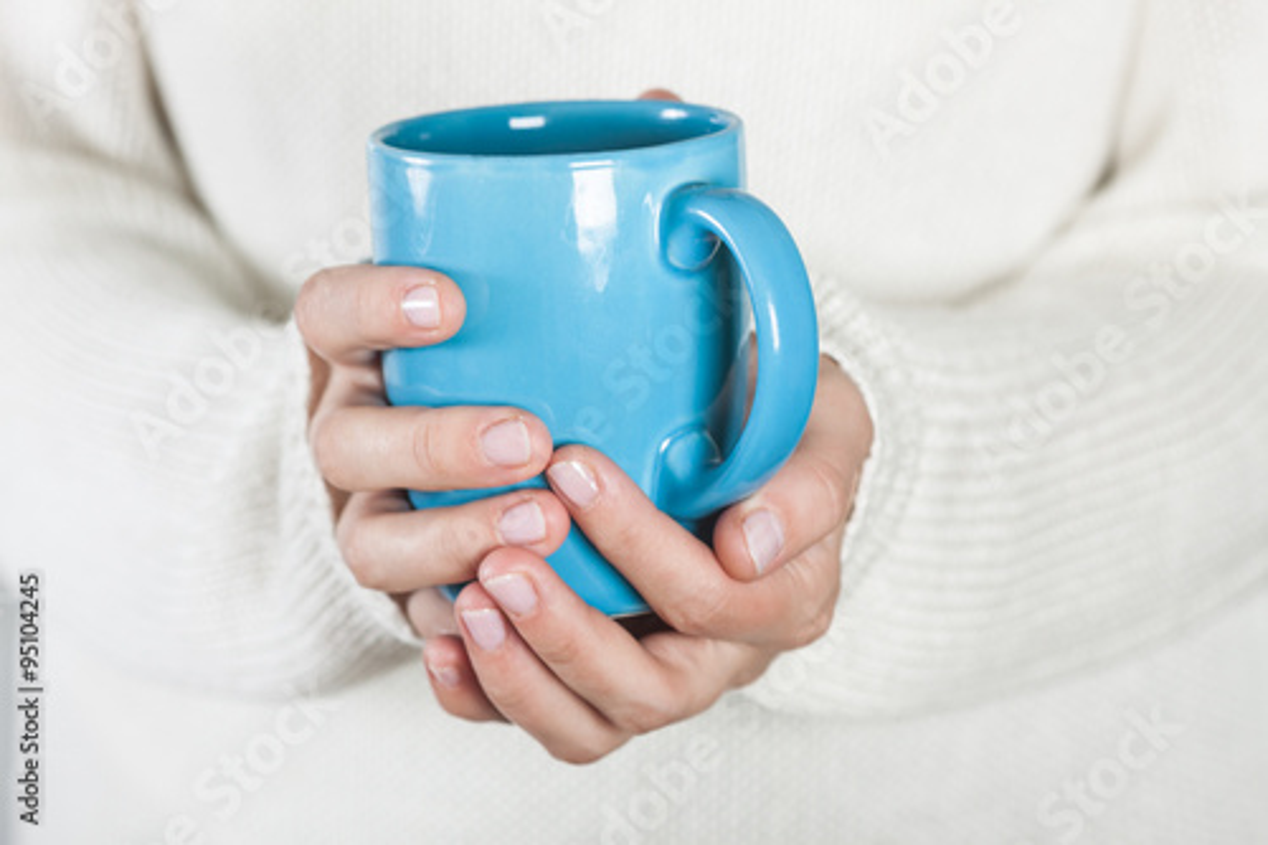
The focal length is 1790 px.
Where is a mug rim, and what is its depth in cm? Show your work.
Pixel: (556, 107)
Endpoints: (368, 143), (739, 120)
Apparent size = √((739 - 368)² + (143 - 120)²) = 372 px
Real size ≈ 8.9 cm
Distance = focal length · real size / apparent size = 1790 · 8.9 / 372 = 42.8 cm
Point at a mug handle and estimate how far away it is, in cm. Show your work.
Pixel: (772, 333)
Endpoints: (746, 194), (749, 493)
Apparent size = √((749 - 746)² + (493 - 194)²) = 299 px
Real size ≈ 6.5 cm
Distance = focal length · real size / apparent size = 1790 · 6.5 / 299 = 38.9 cm
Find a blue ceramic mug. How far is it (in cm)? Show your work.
Pixel: (607, 295)
Endpoints: (445, 112), (764, 478)
Apparent size = √((764 - 445)² + (478 - 112)²) = 486 px
Real size ≈ 10.9 cm
Distance = focal length · real size / apparent size = 1790 · 10.9 / 486 = 40.1 cm
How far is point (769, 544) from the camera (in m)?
0.430
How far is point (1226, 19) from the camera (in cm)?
58.4
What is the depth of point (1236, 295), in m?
0.578
